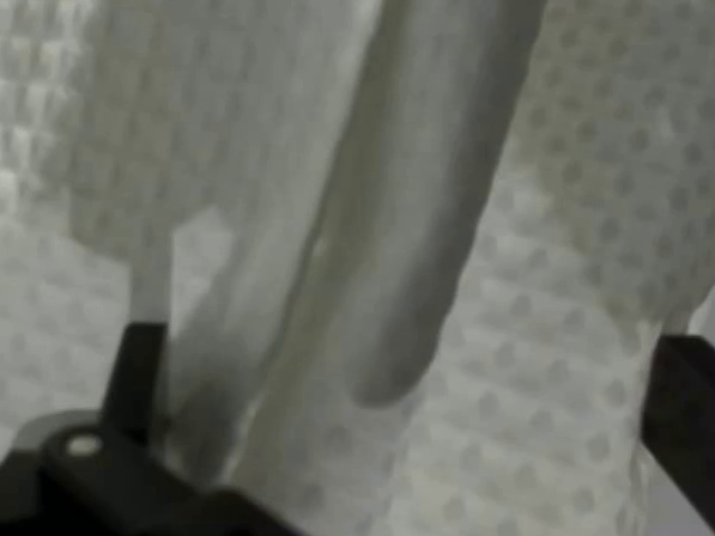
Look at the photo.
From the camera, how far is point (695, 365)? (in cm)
It's 15.3 centimeters away.
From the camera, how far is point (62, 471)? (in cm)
It's 10.3 centimeters away.
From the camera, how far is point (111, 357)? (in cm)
It's 14.0 centimeters away.
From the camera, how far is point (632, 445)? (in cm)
It's 15.6 centimeters away.
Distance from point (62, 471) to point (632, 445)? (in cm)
Approximately 9.8 centimeters.
